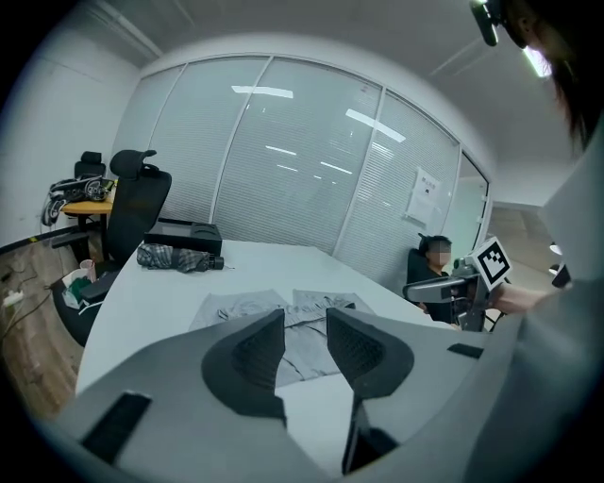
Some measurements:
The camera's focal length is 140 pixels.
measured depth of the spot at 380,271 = 122.3 centimetres.
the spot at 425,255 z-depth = 97.1 centimetres.
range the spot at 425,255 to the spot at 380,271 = 41.7 centimetres.
